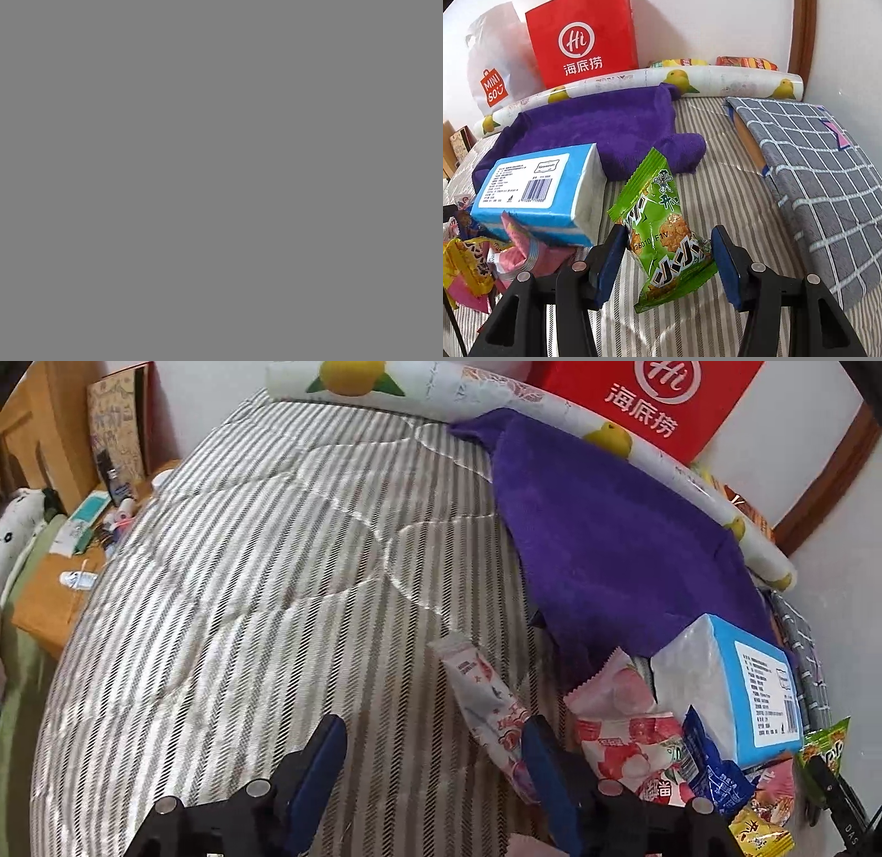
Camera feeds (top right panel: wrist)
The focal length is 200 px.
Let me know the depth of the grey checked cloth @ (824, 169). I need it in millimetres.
roughly 181 millimetres

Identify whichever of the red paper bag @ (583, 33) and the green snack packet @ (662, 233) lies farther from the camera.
the red paper bag

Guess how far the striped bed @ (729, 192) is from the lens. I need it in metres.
roughly 0.208 metres

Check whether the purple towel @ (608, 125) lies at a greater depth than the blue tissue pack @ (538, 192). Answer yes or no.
yes

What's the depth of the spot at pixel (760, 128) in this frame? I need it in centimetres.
roughly 21.8 centimetres

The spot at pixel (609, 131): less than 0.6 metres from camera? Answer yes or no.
yes

